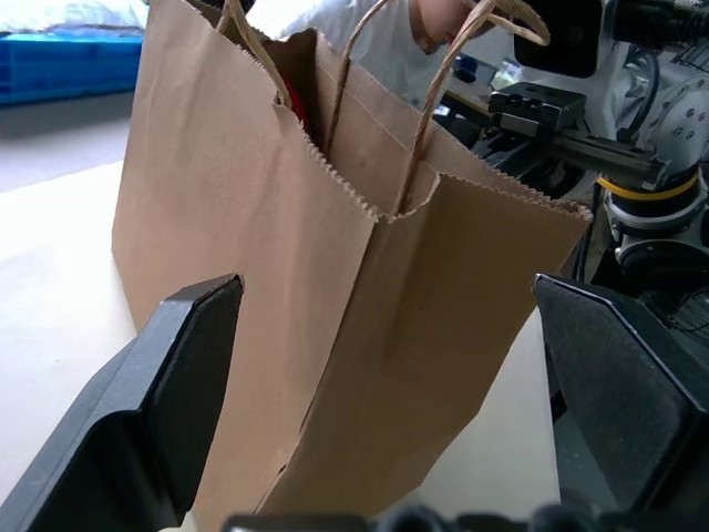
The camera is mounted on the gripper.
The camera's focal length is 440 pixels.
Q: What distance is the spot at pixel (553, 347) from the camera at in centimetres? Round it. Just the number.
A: 10
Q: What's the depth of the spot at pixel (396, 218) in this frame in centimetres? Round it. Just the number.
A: 9
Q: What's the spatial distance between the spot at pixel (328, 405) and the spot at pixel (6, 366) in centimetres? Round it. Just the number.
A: 16
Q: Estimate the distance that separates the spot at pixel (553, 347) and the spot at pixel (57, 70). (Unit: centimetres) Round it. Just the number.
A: 45
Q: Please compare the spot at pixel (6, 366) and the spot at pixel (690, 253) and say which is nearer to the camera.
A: spot at pixel (6, 366)
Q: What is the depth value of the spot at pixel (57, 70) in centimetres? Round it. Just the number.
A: 37
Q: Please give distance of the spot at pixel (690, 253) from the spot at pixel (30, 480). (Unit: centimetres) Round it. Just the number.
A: 44
